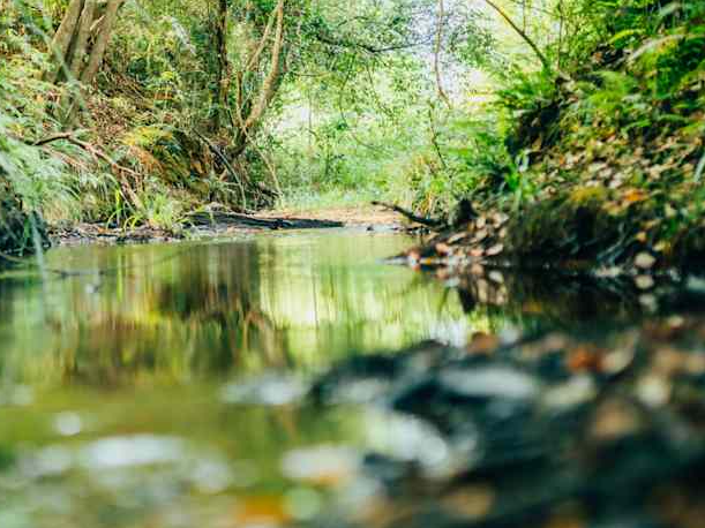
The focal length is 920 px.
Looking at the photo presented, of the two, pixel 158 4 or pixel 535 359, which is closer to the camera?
pixel 535 359

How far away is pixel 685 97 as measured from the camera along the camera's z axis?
461 centimetres

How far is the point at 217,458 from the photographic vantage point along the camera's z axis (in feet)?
4.61

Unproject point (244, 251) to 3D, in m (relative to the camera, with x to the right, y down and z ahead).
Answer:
(-0.72, -0.08, 6.04)

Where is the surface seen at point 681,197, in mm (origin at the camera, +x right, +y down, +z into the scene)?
(1291, -264, 3884)

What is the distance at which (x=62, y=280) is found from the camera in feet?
13.2

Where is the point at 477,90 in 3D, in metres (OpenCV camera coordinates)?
(0.75, -1.07, 5.81)

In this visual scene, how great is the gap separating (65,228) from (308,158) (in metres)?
9.34

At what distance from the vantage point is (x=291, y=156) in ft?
52.3

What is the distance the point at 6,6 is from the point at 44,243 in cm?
262

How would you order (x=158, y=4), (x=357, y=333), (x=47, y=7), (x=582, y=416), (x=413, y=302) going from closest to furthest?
(x=582, y=416) < (x=357, y=333) < (x=413, y=302) < (x=47, y=7) < (x=158, y=4)

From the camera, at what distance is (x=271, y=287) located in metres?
3.96

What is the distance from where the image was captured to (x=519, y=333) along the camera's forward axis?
7.97 ft

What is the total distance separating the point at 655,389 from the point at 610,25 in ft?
14.2

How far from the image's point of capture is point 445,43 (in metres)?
17.3

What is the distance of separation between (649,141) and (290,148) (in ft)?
39.7

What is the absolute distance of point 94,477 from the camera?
1295mm

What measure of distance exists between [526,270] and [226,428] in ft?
9.75

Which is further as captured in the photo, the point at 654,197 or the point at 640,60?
the point at 640,60

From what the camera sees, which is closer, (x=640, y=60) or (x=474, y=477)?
(x=474, y=477)

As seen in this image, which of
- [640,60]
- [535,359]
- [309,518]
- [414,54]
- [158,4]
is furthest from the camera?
[414,54]

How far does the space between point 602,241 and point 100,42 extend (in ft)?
20.6

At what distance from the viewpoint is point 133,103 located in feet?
34.3
